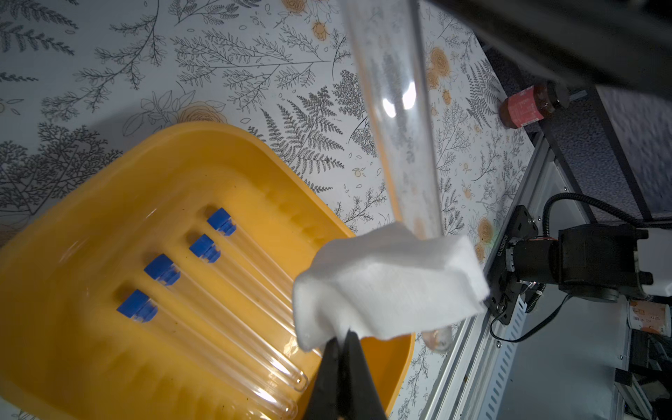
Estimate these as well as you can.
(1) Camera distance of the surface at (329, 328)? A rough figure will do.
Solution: 4 inches.
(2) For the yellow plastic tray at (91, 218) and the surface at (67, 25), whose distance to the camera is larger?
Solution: The surface at (67, 25).
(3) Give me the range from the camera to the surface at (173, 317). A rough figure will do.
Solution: 7 inches.
